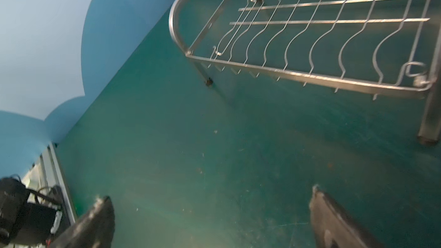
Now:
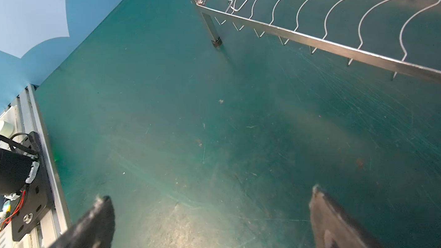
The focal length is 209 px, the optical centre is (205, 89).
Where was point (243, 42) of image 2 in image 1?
[229, 79]
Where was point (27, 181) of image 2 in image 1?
[51, 231]
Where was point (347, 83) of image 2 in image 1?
[314, 101]
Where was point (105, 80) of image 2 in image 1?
[117, 129]
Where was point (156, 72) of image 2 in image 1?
[160, 115]
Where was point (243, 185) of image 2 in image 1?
[239, 202]
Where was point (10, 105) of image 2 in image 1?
[34, 164]
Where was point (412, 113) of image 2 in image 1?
[366, 118]
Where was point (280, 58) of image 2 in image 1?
[259, 88]
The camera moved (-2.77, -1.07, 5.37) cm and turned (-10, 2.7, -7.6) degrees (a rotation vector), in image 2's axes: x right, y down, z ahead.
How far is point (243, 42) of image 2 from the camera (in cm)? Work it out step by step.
In image 1: (229, 79)
Lens distortion: small
Corrected for the turn = (229, 79) rotated by (10, -2.7, 7.6) degrees = (223, 45)
Shift in x = 223 − 243 = -20 px
Pixels from centre = 223 − 205 = 18 px
Depth = (focal length × move right − pixels from centre × move ahead) / shift = (209 × (-2.77) − 18 × 5.37) / (-20) = (-578.93 − 96.66) / (-20) = -675.59 / (-20) = 33.8 cm
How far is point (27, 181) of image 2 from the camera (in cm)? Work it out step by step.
In image 1: (51, 231)
Lens distortion: small, but non-square pixels can throw off triangulation
Estimated depth ≈ 35.8 cm
